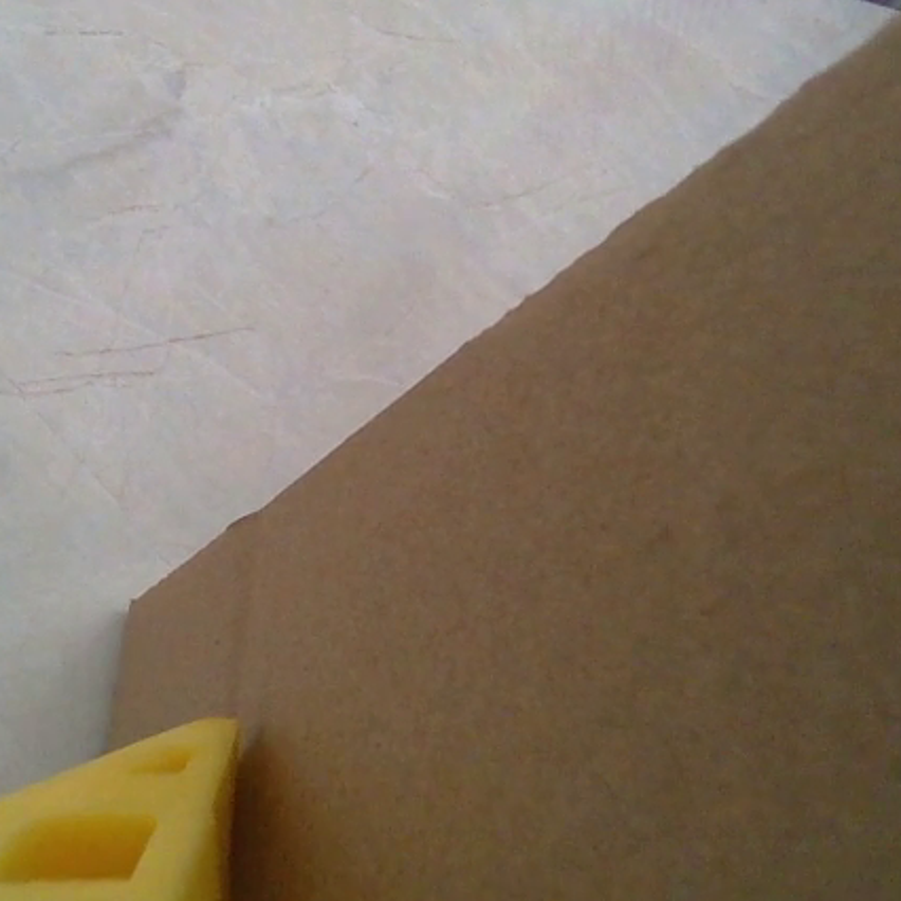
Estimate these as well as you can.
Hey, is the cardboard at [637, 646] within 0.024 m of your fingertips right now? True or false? false
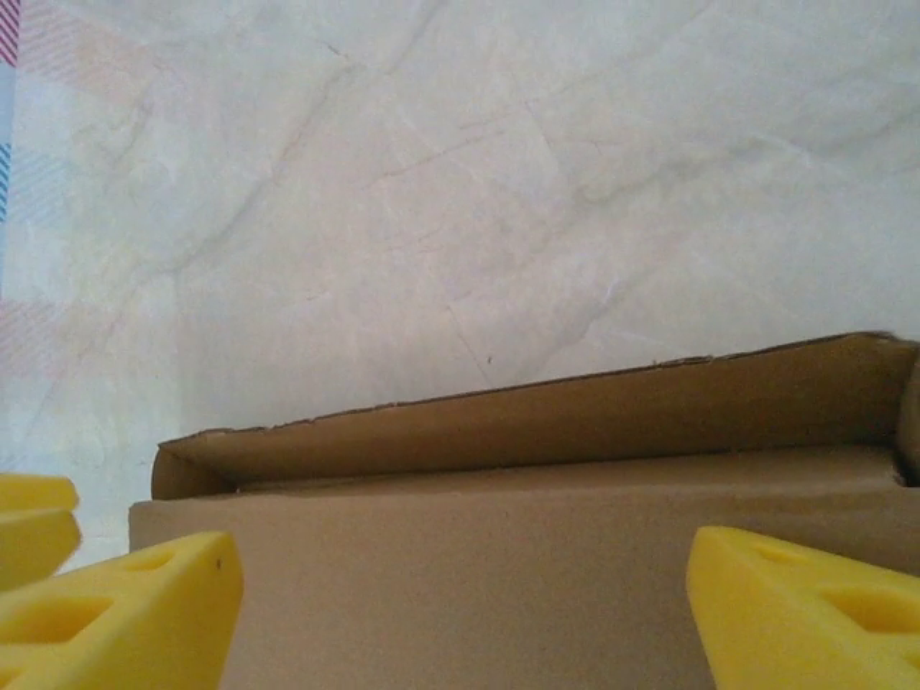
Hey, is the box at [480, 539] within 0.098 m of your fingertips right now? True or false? true
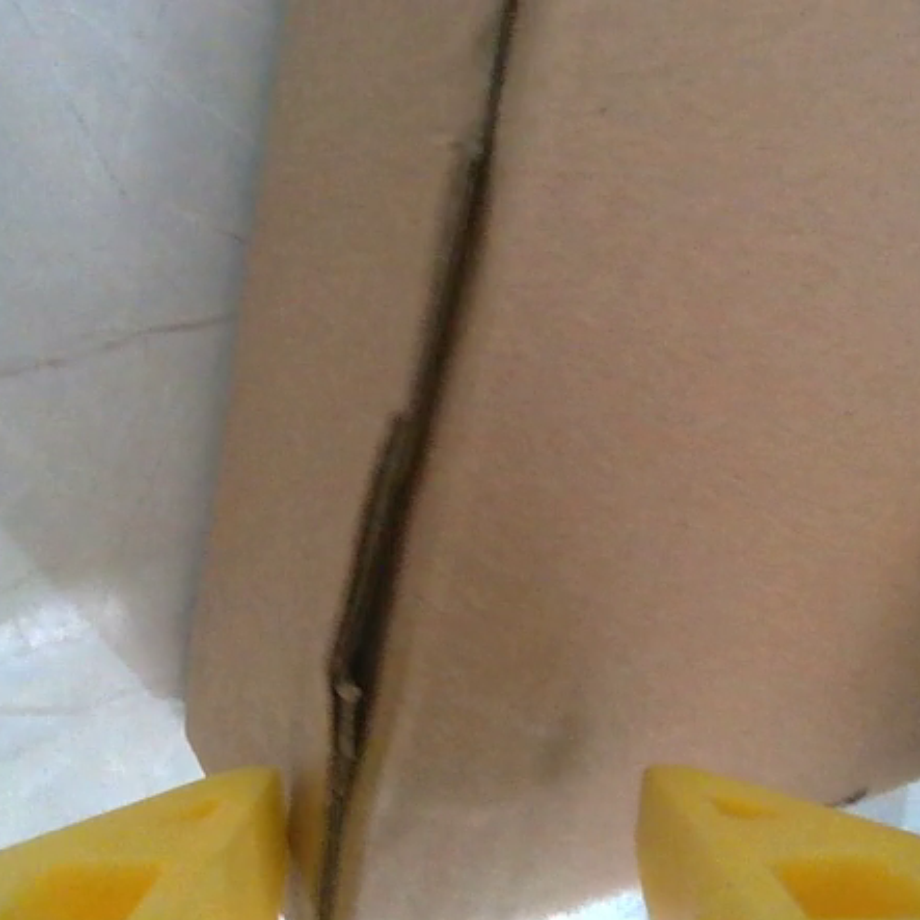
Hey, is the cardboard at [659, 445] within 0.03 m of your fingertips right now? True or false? false
